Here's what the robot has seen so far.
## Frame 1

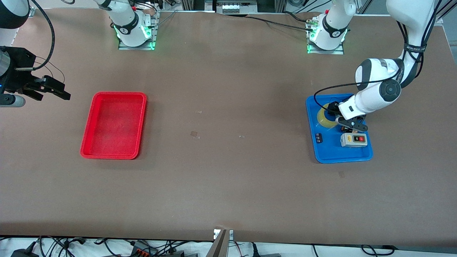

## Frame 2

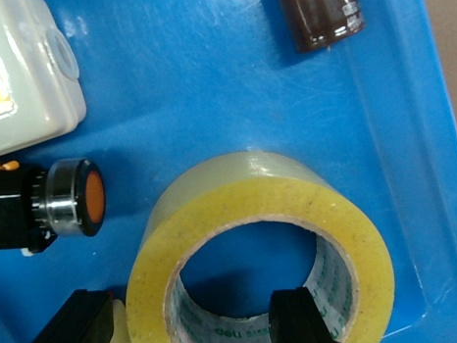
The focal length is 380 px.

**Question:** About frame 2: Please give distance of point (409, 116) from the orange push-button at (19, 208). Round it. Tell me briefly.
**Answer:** From point (409, 116) to the orange push-button at (19, 208) it is 17cm.

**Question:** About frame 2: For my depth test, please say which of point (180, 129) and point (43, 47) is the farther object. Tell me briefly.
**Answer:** For point (180, 129) versus point (43, 47), the deeper object is point (180, 129).

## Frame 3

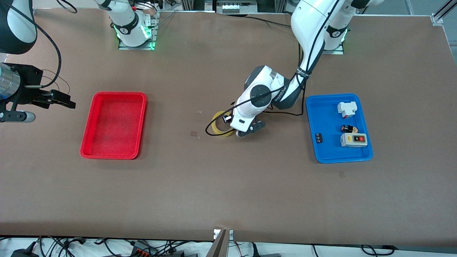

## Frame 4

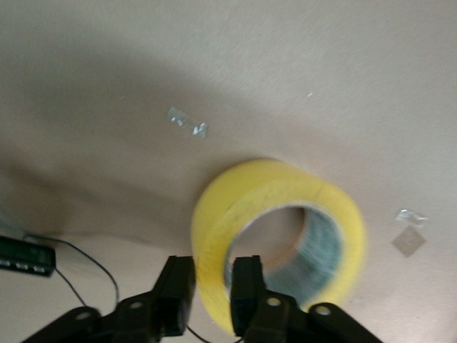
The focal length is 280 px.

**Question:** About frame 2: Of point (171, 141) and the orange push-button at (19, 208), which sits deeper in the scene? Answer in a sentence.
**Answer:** Of point (171, 141) and the orange push-button at (19, 208), the one farther from the camera is point (171, 141).

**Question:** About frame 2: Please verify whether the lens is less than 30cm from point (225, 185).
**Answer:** Yep.

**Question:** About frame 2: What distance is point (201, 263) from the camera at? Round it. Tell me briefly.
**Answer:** The camera is separated from point (201, 263) by 20cm.

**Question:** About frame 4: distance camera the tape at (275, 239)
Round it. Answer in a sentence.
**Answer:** The estimated depth of the tape at (275, 239) from the camera is 23cm.

